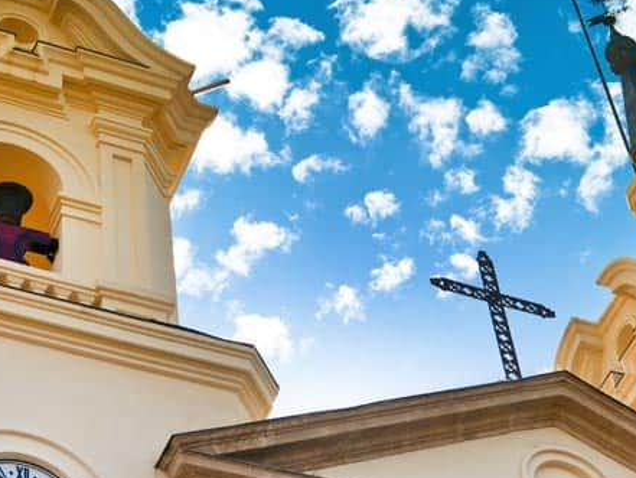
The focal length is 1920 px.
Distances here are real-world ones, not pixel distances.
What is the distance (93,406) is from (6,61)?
4.33m

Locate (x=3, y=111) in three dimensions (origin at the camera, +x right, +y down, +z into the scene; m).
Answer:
(-2.78, -1.12, 17.06)

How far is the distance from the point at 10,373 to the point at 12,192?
3.11 metres

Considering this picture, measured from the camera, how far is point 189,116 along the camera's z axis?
18.3 m

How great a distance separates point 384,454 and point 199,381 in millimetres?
1547

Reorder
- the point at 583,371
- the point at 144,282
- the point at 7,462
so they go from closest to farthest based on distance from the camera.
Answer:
the point at 7,462 < the point at 144,282 < the point at 583,371

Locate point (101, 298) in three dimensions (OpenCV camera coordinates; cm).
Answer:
(-173, 47, 1542)

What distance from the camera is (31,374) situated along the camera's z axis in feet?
46.6

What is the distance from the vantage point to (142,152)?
17.4m

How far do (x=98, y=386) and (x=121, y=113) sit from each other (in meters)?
3.90

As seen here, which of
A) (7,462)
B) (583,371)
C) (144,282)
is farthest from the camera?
(583,371)

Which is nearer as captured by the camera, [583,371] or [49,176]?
[49,176]

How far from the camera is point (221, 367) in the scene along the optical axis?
15.1 metres

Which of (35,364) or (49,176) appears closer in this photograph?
(35,364)

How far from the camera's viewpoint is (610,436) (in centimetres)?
1599

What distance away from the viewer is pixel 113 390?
14.5 m

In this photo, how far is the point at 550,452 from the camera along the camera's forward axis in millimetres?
15771

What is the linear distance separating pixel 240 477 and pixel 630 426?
12.4ft

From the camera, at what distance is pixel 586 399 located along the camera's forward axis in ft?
52.4

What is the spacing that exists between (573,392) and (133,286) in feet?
12.3

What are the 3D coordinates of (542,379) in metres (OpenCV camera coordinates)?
(1.87, 1.16, 15.87)

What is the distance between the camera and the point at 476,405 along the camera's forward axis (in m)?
15.5
